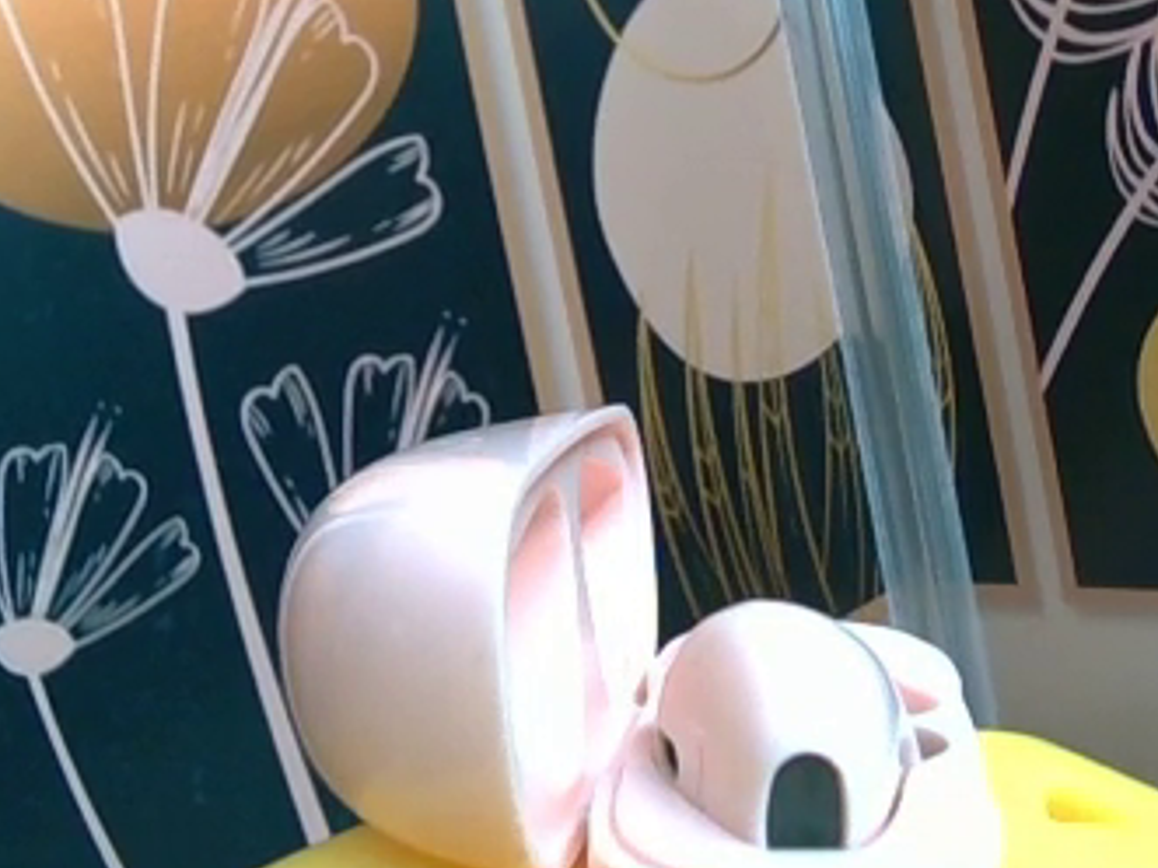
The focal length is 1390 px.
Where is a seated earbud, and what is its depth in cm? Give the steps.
Location: (788, 740)
Edges: (666, 677), (900, 778)
Size in the image = sqrt((900 - 666)^2 + (778 - 677)^2) = 255 px
Actual size: about 1.3 cm
Depth = focal length * actual size / size in the image = 1390 * 1.3 / 255 = 7.1 cm
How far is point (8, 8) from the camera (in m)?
0.53
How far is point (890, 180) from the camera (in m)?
0.89
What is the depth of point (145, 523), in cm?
55.4
